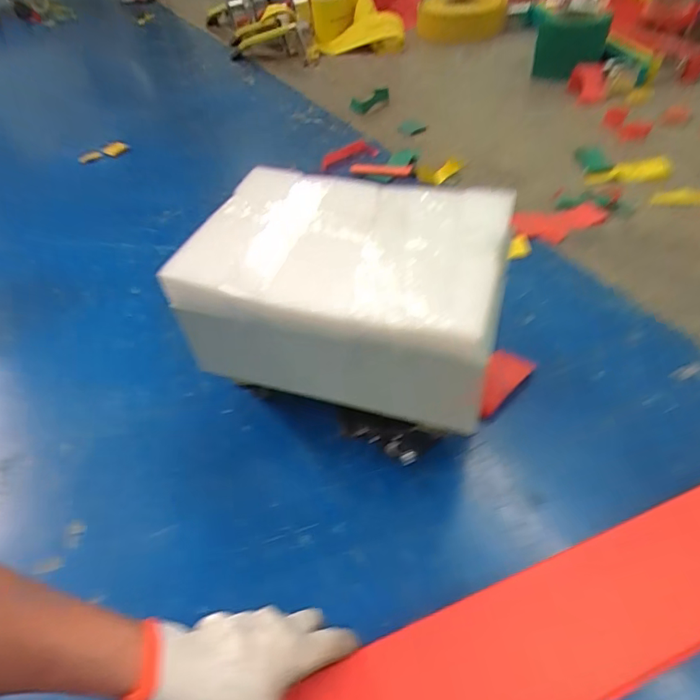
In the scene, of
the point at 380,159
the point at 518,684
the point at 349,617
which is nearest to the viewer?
the point at 518,684

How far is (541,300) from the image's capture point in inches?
27.42

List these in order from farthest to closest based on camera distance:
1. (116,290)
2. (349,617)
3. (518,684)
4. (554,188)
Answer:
(554,188), (116,290), (349,617), (518,684)

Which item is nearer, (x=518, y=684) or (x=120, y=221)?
(x=518, y=684)

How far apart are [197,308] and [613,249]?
68.1cm

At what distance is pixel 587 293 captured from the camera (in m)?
0.71

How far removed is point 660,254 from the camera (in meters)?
0.75

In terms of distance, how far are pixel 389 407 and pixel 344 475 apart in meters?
0.12

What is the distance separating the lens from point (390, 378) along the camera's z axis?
0.43 metres

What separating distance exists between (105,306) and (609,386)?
78.8cm

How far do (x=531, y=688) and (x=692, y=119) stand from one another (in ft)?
4.07

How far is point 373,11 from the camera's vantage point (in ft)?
5.33

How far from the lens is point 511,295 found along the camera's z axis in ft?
2.31

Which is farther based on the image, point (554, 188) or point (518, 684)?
point (554, 188)

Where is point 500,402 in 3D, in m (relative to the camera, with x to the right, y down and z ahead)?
(0.183, 0.065, 0.570)

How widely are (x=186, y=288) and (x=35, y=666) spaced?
298 mm

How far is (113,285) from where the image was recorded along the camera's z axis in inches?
33.28

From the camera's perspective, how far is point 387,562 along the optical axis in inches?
18.31

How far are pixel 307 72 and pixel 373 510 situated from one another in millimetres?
1596

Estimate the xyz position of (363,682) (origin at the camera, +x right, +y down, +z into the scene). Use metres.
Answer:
(0.011, 0.269, 0.377)

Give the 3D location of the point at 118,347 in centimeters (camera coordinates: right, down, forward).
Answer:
(-36.4, -0.4, 73.5)

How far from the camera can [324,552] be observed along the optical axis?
47.9cm

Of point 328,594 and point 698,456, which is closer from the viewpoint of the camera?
point 328,594
